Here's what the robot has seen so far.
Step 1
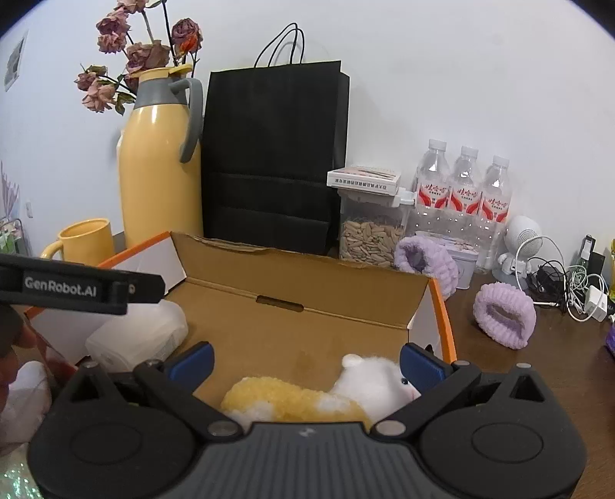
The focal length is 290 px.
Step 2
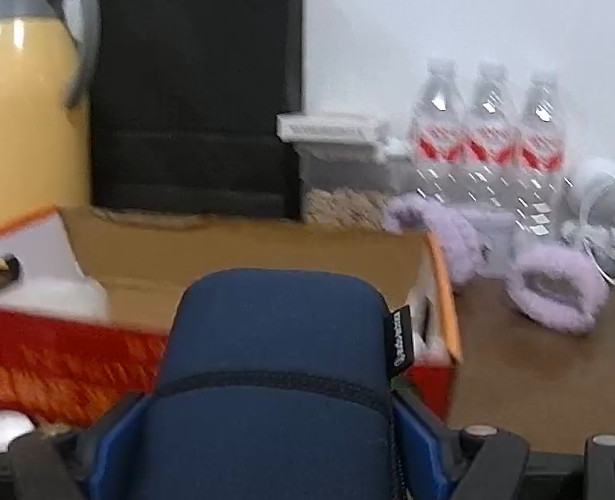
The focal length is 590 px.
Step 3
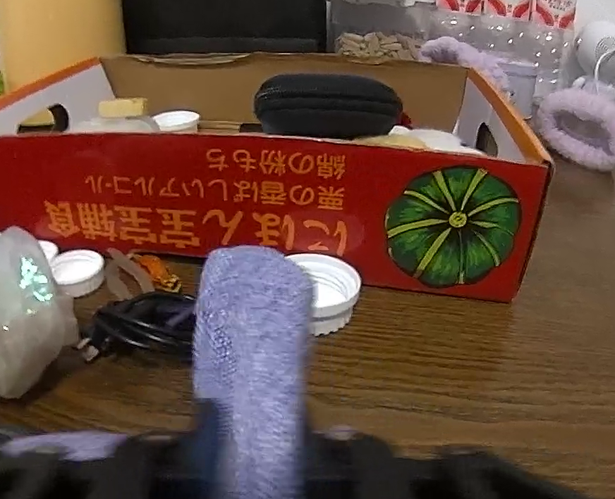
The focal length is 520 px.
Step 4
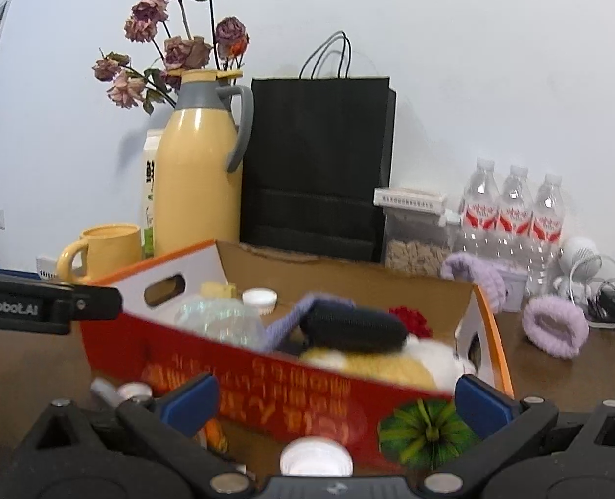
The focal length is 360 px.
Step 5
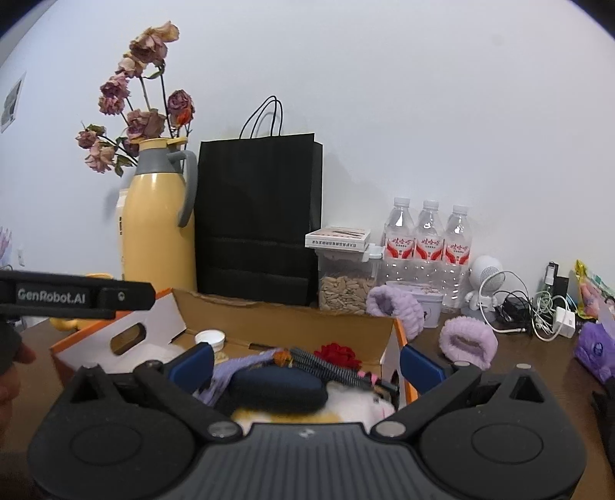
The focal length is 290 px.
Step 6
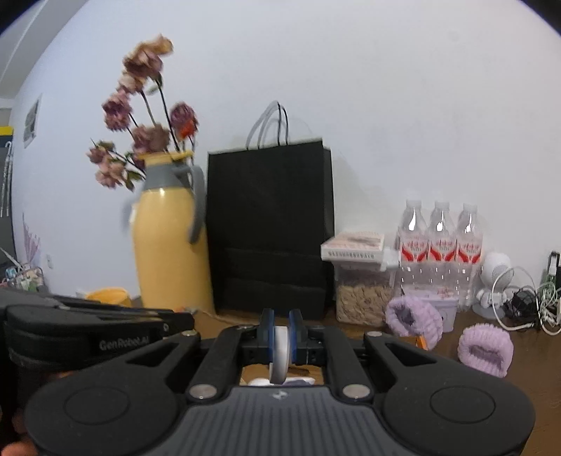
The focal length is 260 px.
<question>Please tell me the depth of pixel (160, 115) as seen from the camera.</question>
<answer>approximately 64.0 centimeters</answer>
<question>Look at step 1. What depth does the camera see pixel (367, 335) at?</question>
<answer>approximately 29.4 centimeters</answer>
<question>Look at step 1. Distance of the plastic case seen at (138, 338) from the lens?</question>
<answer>approximately 20.1 centimeters</answer>
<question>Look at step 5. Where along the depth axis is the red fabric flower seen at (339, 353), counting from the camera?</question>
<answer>approximately 32.4 centimeters</answer>
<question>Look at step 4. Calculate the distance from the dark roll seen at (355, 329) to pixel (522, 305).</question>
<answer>approximately 42.8 centimeters</answer>
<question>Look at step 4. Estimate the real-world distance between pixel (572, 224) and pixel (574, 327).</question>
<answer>approximately 30.5 centimeters</answer>
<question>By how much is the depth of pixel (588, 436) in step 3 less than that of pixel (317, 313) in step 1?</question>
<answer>15.9 centimeters</answer>
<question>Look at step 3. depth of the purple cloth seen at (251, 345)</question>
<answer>approximately 11.7 centimeters</answer>
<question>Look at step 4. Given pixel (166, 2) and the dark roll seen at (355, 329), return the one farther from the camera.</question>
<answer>pixel (166, 2)</answer>
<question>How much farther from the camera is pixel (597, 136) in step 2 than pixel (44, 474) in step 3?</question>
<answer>59.7 centimeters</answer>
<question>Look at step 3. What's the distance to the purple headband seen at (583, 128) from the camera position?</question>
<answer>approximately 41.4 centimeters</answer>
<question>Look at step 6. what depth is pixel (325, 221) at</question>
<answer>approximately 43.7 centimeters</answer>
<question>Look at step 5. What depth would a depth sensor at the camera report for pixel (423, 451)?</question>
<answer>approximately 4.6 centimeters</answer>
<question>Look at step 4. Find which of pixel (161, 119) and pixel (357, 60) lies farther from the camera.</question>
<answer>pixel (161, 119)</answer>
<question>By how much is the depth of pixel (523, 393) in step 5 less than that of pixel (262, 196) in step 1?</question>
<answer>39.9 centimeters</answer>
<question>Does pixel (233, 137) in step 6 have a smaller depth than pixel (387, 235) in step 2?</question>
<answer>no</answer>
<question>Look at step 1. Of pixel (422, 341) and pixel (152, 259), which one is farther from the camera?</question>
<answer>pixel (152, 259)</answer>
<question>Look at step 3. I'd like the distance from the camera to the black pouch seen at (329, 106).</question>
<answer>approximately 23.9 centimeters</answer>
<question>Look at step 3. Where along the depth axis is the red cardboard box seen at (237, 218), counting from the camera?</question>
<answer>approximately 23.3 centimeters</answer>
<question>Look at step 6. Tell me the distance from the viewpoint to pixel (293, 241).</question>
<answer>approximately 46.6 centimeters</answer>
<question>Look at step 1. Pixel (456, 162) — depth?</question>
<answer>approximately 43.8 centimeters</answer>
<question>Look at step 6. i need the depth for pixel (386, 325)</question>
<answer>approximately 42.0 centimeters</answer>
